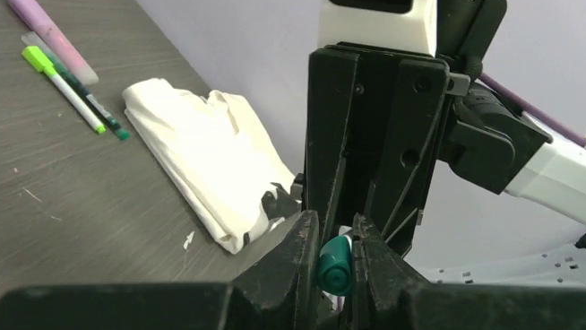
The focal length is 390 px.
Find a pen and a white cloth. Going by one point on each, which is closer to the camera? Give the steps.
Pen: pixel (34, 56), depth ~ 38.5 cm
White cloth: pixel (203, 134), depth ~ 50.4 cm
Compare the depths: 38.5 < 50.4
Closer: pen
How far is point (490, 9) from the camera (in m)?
0.238
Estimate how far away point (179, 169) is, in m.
0.452
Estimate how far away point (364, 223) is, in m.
0.131
